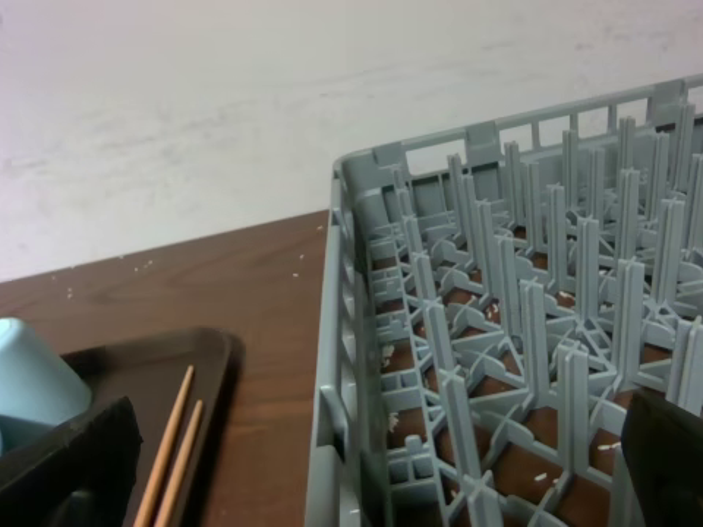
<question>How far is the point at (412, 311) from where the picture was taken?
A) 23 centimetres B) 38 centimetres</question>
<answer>B) 38 centimetres</answer>
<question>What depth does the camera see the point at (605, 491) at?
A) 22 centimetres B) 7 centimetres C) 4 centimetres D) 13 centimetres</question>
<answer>A) 22 centimetres</answer>
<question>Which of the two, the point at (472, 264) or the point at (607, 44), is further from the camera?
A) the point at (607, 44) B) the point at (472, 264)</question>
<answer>A) the point at (607, 44)</answer>
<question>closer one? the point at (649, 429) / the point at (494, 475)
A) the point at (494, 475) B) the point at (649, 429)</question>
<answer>B) the point at (649, 429)</answer>
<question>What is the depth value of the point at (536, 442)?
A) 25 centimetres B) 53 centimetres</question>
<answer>A) 25 centimetres</answer>
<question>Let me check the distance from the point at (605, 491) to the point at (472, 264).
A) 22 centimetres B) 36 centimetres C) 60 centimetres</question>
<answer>A) 22 centimetres</answer>
